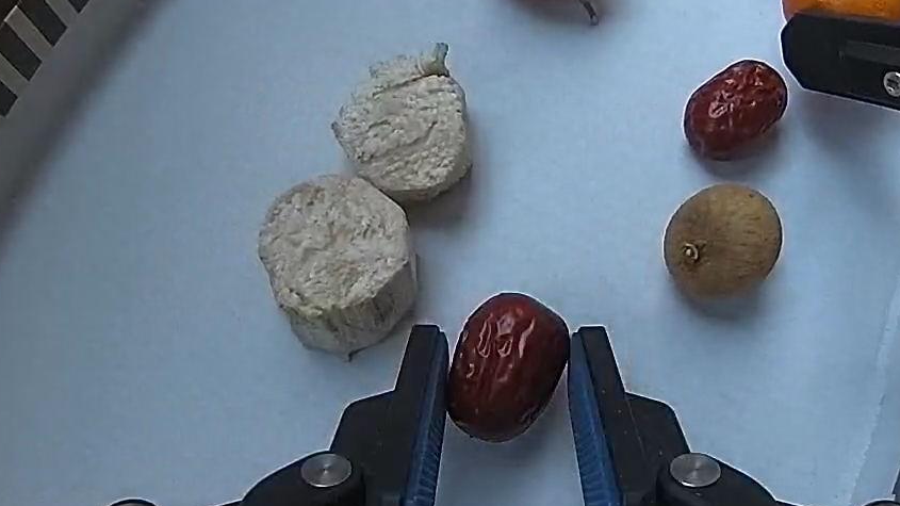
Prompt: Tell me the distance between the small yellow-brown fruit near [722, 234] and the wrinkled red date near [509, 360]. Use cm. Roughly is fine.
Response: 5 centimetres

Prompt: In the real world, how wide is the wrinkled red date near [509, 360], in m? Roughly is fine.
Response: 0.02 metres

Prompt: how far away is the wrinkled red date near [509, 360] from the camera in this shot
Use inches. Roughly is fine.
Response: 5 inches

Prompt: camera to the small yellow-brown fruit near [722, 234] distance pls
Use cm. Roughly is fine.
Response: 13 centimetres

